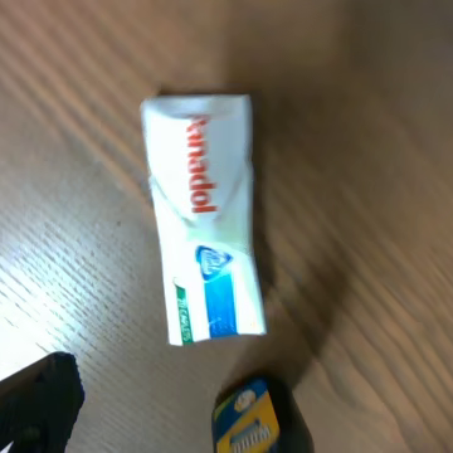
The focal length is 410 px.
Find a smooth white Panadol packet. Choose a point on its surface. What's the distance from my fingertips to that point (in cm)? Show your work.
Where the fingertips would meet: pixel (260, 372), depth ≈ 9.5 cm
Smooth white Panadol packet: pixel (195, 125), depth ≈ 19.4 cm
Forward = object depth - fingertip depth = 19.4 - 9.5 = 9.9 cm
Right of the fingertips ≈ -3.2 cm
Down from the fingertips ≈ -8.2 cm
Straight-line distance = √(forward² + right² + down²) = √(9.9² + (-3.2)² + (-8.2)²) = 13.2 cm
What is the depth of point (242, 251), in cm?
20.2
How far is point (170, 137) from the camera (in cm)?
19.4
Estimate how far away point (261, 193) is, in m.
0.23
